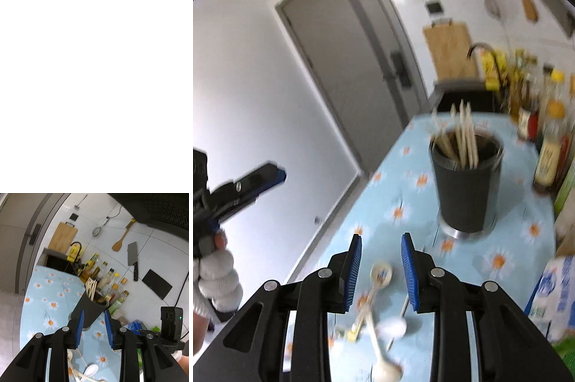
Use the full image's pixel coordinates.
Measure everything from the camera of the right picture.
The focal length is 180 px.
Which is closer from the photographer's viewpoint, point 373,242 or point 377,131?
point 373,242

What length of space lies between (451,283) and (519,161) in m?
0.450

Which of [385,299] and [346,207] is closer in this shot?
[385,299]

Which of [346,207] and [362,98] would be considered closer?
[362,98]

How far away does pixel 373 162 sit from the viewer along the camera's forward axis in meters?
1.862

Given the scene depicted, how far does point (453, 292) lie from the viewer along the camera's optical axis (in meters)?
0.065

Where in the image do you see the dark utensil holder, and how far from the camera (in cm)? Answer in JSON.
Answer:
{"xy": [467, 188], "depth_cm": 21.3}

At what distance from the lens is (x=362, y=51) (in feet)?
3.239

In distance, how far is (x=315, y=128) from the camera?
149.7 centimetres

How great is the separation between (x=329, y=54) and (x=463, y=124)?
1388 millimetres

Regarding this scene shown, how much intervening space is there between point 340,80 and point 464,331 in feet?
5.174

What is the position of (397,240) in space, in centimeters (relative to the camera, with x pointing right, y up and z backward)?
(2.7, -9.6, -34.6)

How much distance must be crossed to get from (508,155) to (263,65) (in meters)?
1.650

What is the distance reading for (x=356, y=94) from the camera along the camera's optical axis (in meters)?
1.309

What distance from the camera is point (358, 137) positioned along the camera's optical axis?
5.491 ft

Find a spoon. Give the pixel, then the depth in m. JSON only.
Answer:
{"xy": [381, 272], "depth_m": 0.301}

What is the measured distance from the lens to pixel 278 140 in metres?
1.213

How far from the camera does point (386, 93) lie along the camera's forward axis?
121.1 cm

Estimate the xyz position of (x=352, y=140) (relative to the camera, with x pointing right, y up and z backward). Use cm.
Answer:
(-31.2, 50.5, -173.3)

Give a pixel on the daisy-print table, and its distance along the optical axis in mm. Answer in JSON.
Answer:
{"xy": [514, 250], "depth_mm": 239}
